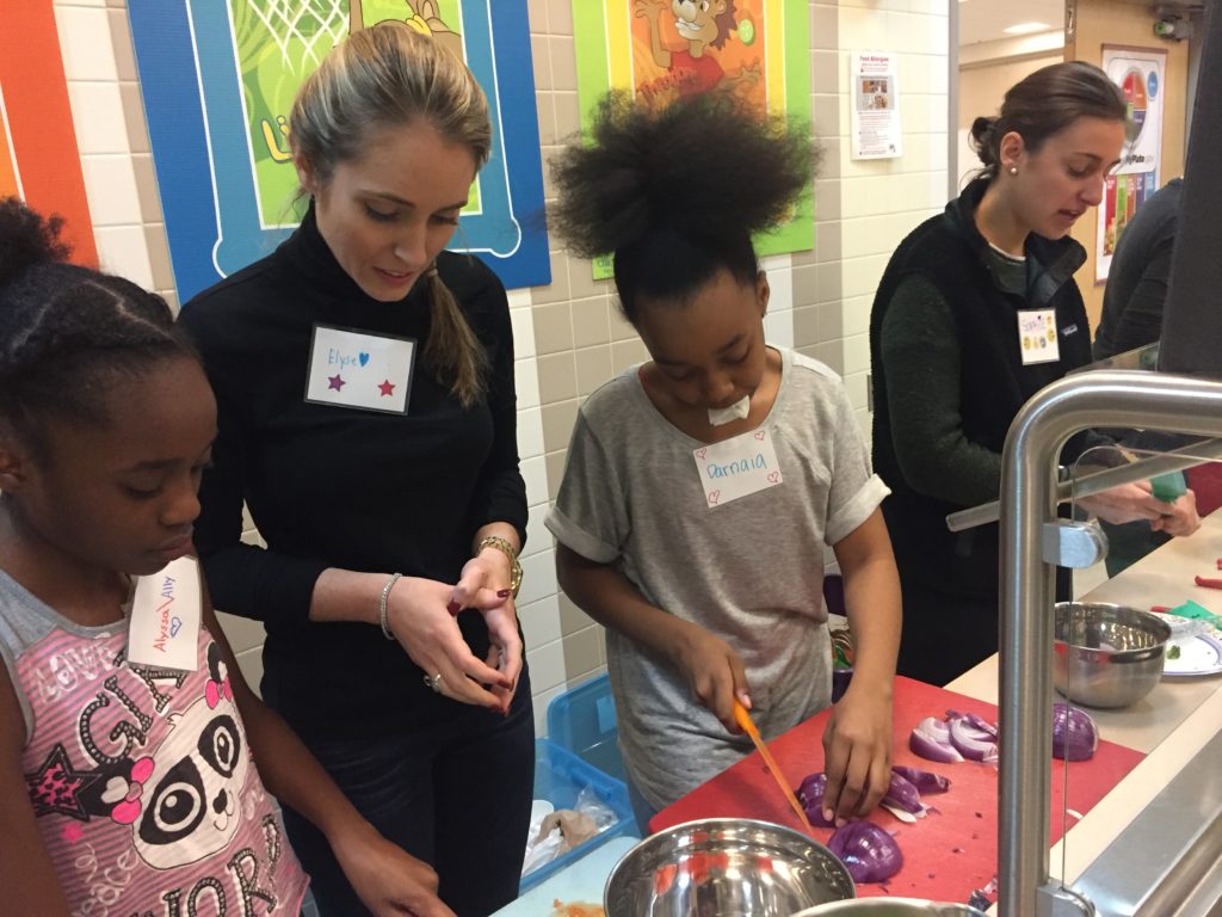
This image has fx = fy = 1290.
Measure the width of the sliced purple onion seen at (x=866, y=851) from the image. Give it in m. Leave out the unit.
0.06
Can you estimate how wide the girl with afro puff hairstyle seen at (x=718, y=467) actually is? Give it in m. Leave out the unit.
0.32
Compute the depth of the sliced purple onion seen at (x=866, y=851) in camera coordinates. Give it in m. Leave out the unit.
1.12
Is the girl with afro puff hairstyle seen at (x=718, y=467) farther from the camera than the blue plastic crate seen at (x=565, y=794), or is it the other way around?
blue plastic crate
